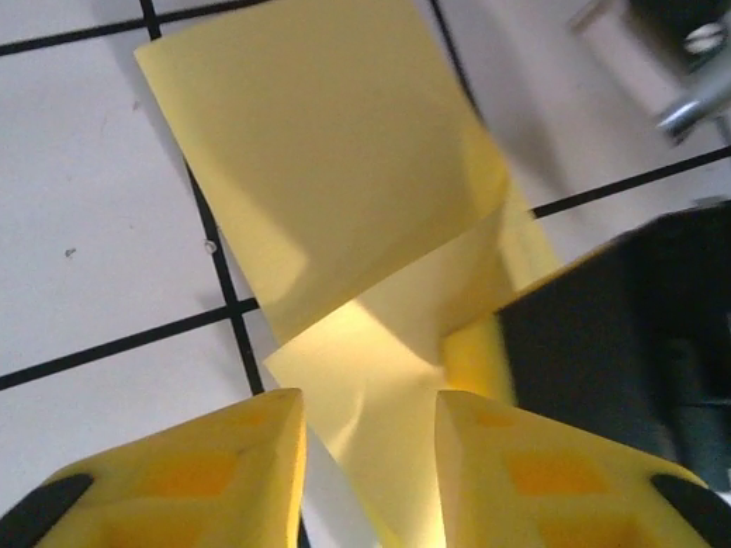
### How far forward is the yellow sheet at (380, 228), measured from the fingertips along where the gripper points?
95 mm

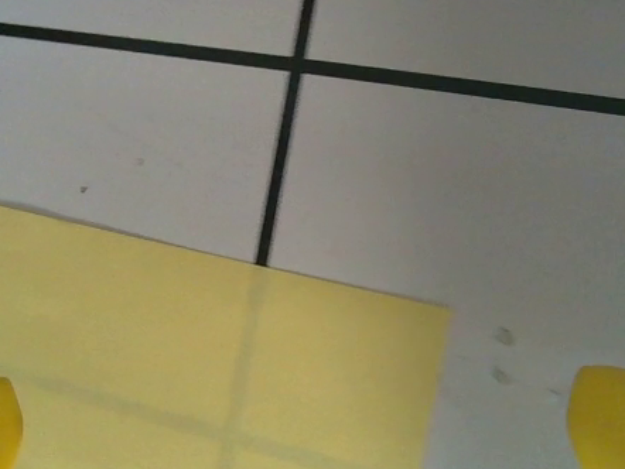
### How far forward is the yellow sheet at (202, 392), measured from the fingertips along where the gripper points?
42 mm

